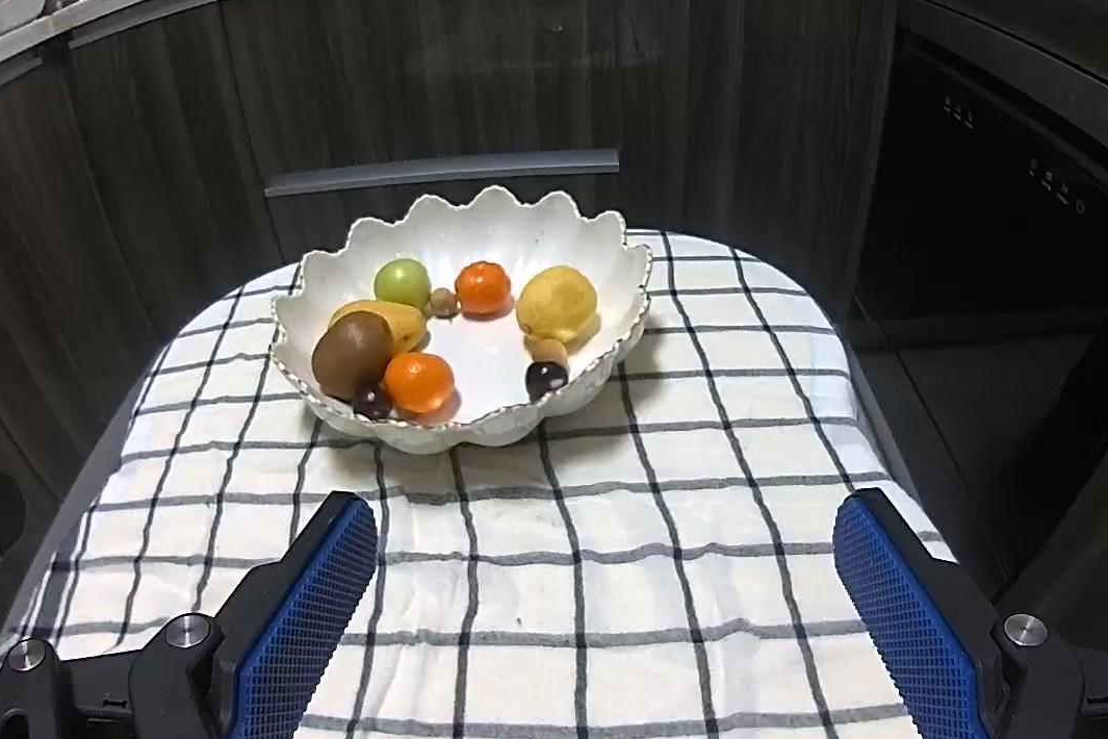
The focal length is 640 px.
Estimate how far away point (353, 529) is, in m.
0.101
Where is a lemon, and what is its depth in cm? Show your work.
Pixel: (556, 303)
Endpoints: (519, 294), (596, 315)
Apparent size = sqrt((596 - 519)^2 + (315 - 294)^2) = 80 px
Actual size: about 5.8 cm
Depth = focal length * actual size / apparent size = 640 * 5.8 / 80 = 46.4 cm
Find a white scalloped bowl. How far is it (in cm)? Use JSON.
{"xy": [527, 237], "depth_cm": 56.4}
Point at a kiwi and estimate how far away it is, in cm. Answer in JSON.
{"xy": [354, 350], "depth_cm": 40.5}
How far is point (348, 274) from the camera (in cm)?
51.5
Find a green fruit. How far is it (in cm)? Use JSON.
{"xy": [400, 280], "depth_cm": 49.6}
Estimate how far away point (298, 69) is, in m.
0.836
